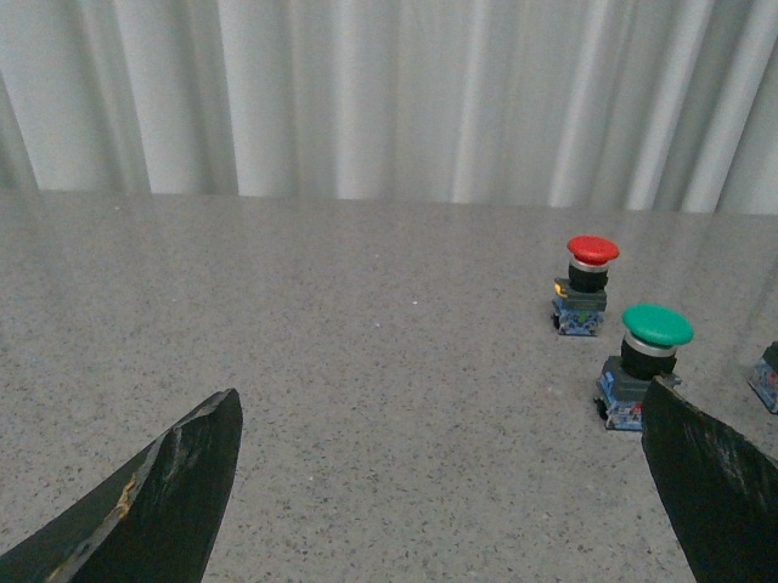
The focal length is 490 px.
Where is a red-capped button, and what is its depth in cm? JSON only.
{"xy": [592, 249], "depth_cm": 36.8}
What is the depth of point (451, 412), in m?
0.32
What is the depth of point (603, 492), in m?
0.26
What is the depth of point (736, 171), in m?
0.68
